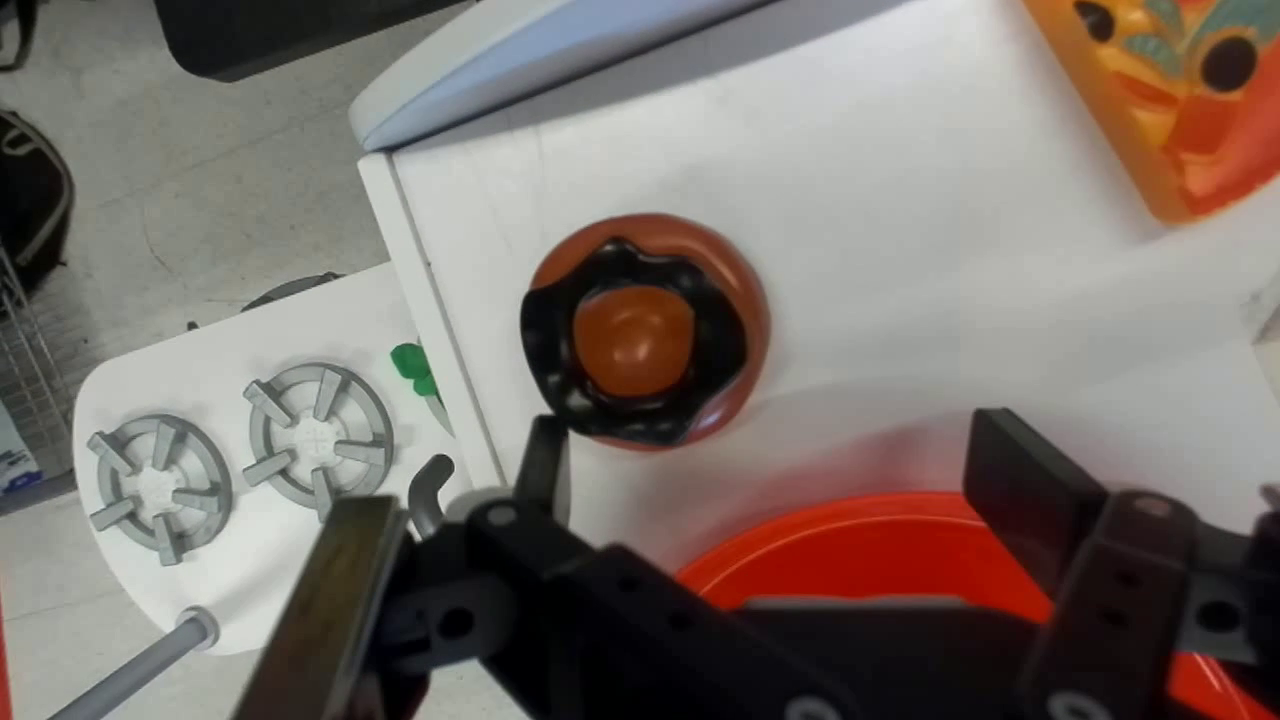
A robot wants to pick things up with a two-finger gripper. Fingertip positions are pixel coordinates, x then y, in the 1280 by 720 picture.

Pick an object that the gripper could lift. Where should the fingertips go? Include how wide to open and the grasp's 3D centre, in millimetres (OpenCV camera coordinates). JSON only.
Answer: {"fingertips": [[555, 206], [759, 440]], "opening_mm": 81, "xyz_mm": [5, -9, 192]}

